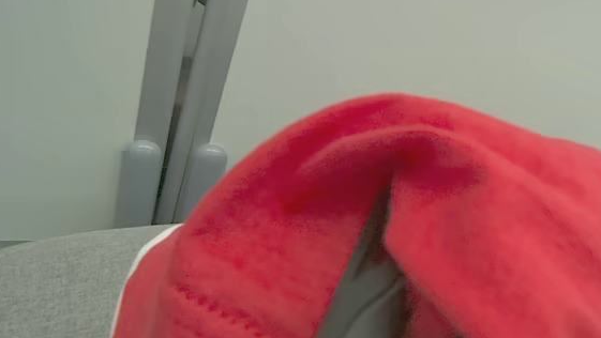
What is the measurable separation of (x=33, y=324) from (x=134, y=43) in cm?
31.5

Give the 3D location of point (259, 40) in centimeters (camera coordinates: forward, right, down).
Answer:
(56.1, -4.0, -13.3)

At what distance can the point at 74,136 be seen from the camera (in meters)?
0.590

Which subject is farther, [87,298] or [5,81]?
[5,81]

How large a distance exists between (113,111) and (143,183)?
91 millimetres

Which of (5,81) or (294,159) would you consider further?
(5,81)

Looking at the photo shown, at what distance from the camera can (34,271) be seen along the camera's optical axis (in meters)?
0.326

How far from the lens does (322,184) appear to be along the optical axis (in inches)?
3.96

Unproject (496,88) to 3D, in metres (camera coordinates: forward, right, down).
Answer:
(0.667, 0.259, -0.107)

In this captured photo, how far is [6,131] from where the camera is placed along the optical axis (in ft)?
1.865

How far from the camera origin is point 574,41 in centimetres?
64.0

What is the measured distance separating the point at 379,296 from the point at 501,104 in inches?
26.42

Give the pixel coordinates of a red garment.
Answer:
(468, 224)

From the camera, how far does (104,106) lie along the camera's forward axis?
1.883 feet

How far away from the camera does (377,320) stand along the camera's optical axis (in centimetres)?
7.5

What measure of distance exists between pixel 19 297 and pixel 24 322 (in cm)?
1.9

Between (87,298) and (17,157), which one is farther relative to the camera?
(17,157)

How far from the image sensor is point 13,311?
0.302m
